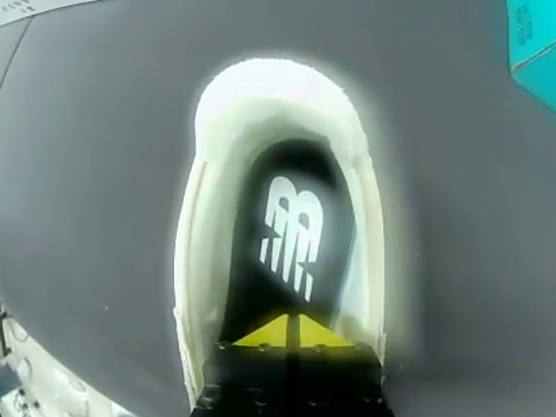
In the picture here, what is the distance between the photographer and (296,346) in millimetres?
84

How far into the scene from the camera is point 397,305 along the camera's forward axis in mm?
172

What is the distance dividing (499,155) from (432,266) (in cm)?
10.0

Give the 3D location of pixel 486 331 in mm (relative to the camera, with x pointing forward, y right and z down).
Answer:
(164, 162, 97)

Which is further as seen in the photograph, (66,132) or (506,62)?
(66,132)

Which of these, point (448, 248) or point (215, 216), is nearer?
point (215, 216)

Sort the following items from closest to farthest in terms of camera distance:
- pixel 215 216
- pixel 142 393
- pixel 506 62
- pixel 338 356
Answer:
pixel 338 356 < pixel 215 216 < pixel 506 62 < pixel 142 393

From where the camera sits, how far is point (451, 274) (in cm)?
16.8

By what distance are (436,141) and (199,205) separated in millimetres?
157

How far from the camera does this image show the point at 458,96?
0.165m

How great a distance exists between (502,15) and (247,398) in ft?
1.077

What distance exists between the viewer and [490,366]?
162 millimetres

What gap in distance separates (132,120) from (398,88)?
196 millimetres

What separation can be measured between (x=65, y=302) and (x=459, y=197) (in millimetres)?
345

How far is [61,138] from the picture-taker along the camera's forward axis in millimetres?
204

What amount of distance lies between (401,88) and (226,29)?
137 mm

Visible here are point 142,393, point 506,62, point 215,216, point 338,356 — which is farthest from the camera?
point 142,393

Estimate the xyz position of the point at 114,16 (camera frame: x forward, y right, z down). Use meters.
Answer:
(0.197, -0.164, -0.187)

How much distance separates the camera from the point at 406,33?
0.168 meters

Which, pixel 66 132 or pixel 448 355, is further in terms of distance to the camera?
pixel 66 132

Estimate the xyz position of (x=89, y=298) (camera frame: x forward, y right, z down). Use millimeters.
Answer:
(201, -166, 78)

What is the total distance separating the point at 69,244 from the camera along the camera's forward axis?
0.203 meters

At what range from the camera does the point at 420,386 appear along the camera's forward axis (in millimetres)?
170
